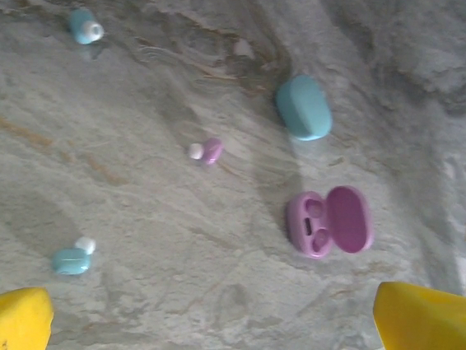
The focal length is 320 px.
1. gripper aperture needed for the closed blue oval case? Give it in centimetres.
about 4.6cm
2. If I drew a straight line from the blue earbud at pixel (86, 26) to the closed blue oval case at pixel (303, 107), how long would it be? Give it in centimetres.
about 18.3cm
